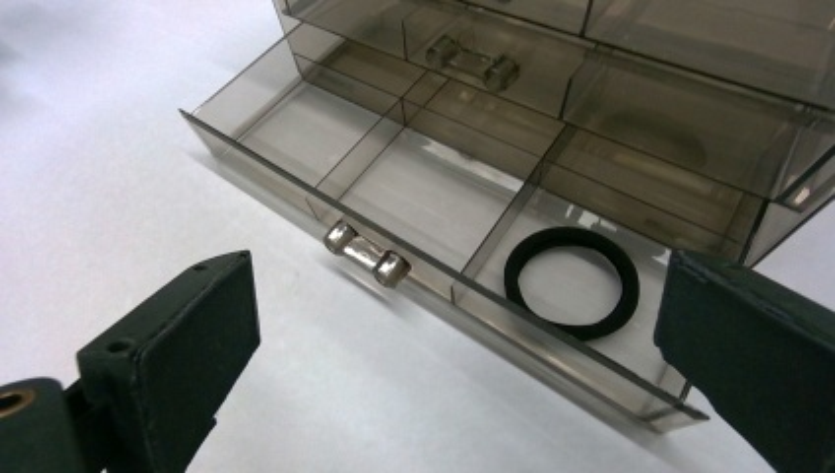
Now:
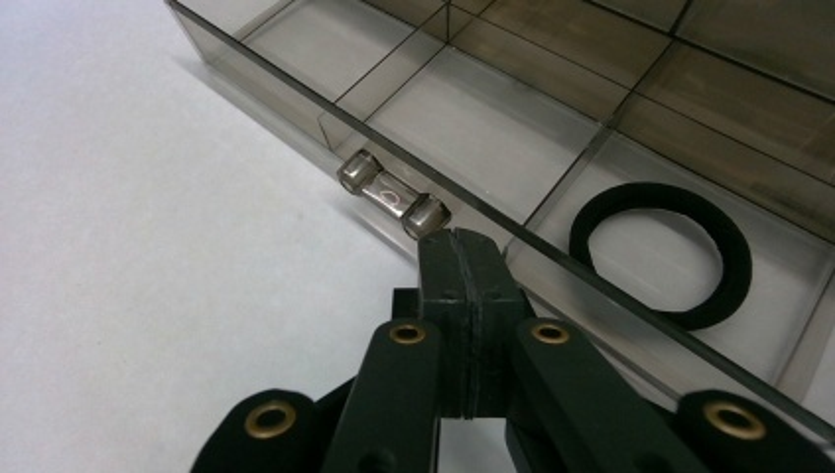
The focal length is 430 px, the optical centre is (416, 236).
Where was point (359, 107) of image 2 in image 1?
[339, 183]
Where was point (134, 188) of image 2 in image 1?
[164, 261]
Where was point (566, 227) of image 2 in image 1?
[501, 265]
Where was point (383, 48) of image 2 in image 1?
[356, 133]
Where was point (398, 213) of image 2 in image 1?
[370, 267]
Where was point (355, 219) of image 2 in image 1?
[340, 273]
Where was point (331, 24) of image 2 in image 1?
[313, 116]
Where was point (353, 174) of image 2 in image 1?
[335, 239]
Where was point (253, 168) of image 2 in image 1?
[257, 238]
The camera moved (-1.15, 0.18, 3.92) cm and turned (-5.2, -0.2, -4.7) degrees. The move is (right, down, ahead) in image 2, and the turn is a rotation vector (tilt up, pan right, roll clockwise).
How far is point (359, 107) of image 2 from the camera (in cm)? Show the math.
Match in image 1: (339, 183)
Lens distortion: small
Without the rotation = (339, 183) rotated by (5.2, 0.2, 4.7) degrees = (346, 137)
Parallax in y = 137 − 107 = 30 px
Pixels from centre = 137 − 236 = -99 px
Depth = (focal length × move down − pixels from centre × move ahead) ÷ parallax = (430 × 0.18 − (-99) × 3.92) ÷ 30 = (77.4 − (-388.08)) ÷ 30 = 465.48 ÷ 30 = 15.5 cm
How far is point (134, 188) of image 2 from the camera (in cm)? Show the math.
Match in image 1: (164, 261)
Lens distortion: small
Without the rotation = (164, 261) rotated by (5.2, 0.2, 4.7) degrees = (166, 201)
Parallax in x = 166 − 134 = 32 px
Pixels from centre = 166 − 416 = -250 px
Depth = (focal length × move right − pixels from centre × move ahead) ÷ parallax = (430 × (-1.15) − (-250) × 3.92) ÷ 32 = (-494.5 − (-980)) ÷ 32 = 485.5 ÷ 32 = 15.2 cm
